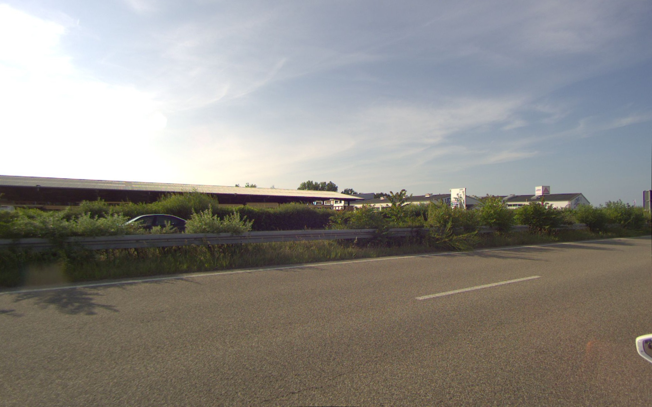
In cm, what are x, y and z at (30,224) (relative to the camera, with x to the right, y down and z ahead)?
(-622, 38, 697)

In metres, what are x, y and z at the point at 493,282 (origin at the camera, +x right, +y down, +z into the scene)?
(3.37, 1.50, 6.80)

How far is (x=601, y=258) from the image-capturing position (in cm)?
1047

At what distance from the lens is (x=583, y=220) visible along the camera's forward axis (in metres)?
21.1

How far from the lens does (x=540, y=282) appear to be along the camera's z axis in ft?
22.6

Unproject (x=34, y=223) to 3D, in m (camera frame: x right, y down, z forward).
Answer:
(-6.08, 0.34, 6.91)

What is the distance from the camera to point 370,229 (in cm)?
1199

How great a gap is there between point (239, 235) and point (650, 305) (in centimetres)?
877

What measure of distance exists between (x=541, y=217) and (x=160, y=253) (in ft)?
58.6

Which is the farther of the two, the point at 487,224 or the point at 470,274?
the point at 487,224

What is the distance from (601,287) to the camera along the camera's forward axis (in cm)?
649

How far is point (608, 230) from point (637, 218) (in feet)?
16.8

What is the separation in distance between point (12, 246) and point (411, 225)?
11.5m

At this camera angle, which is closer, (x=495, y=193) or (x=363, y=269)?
(x=363, y=269)

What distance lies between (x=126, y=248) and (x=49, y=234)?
1.57 meters

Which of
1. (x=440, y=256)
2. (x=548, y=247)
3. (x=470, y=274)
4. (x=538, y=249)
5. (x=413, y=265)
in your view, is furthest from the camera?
(x=548, y=247)

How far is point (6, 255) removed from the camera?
6749mm

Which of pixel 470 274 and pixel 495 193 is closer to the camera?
pixel 470 274

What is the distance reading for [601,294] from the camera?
6.01 meters

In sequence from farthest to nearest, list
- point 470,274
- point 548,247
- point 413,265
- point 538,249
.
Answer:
point 548,247 > point 538,249 > point 413,265 > point 470,274

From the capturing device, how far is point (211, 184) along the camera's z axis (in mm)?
70446

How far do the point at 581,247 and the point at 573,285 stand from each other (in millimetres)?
8423

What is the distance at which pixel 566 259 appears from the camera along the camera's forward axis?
32.8 ft
